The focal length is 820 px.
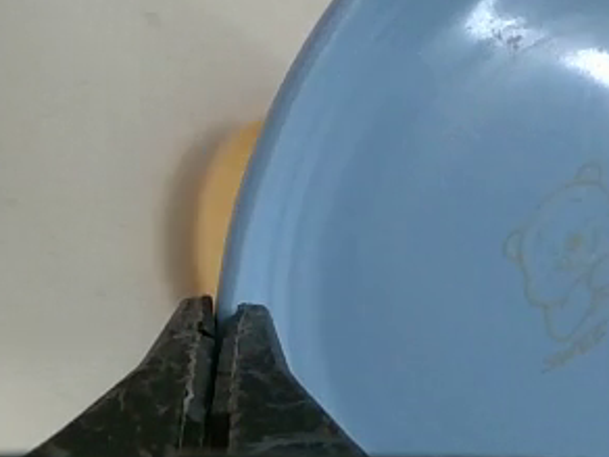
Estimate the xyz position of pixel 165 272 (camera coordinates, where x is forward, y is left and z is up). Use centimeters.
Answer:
(47.2, 8.1, -2.5)

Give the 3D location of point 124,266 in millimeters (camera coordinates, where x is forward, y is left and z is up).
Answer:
(450, 100, -21)

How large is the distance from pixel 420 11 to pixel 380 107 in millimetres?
19

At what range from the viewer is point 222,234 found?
19.68 inches

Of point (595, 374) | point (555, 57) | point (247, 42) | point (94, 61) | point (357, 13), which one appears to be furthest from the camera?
point (247, 42)

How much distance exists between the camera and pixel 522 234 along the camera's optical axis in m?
0.187

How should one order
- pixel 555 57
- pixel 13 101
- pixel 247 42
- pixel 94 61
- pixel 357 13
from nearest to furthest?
pixel 357 13 → pixel 555 57 → pixel 13 101 → pixel 94 61 → pixel 247 42

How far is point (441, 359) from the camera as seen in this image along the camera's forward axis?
0.613 feet

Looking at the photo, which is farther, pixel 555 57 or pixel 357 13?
pixel 555 57

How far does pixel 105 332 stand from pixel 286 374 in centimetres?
34.3

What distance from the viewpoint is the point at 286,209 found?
0.507 ft

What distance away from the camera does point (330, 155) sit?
158mm

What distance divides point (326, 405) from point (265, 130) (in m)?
0.067

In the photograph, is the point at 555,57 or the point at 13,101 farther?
the point at 13,101

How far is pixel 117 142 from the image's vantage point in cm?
46.4

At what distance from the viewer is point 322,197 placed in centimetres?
16.1

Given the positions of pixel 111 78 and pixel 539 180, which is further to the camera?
pixel 111 78

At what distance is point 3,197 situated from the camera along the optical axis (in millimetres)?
397

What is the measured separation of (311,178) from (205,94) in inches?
15.11

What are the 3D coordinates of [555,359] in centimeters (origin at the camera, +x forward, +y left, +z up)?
(20.1, -6.0, -3.2)

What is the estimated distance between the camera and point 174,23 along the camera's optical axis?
20.47 inches

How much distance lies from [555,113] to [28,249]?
297mm
